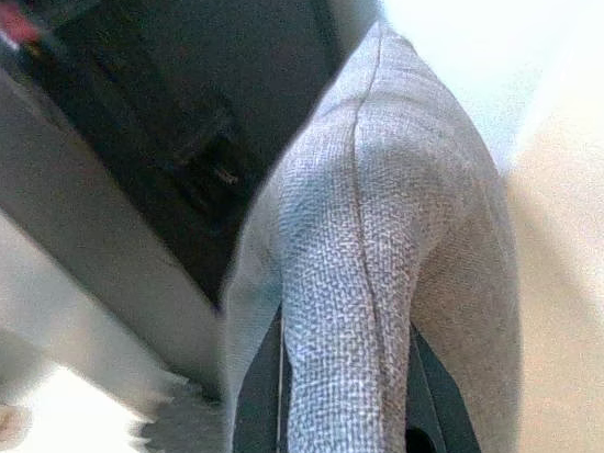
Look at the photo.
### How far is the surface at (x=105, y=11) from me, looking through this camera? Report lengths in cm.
About 29.3 cm

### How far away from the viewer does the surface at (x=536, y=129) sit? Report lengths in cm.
About 29.7 cm

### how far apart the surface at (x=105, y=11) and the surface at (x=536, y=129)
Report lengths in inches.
About 11.6 in

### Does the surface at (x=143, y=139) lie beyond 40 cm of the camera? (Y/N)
N

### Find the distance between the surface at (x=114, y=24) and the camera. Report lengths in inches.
About 11.7 in

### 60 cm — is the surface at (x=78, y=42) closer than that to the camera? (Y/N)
Y

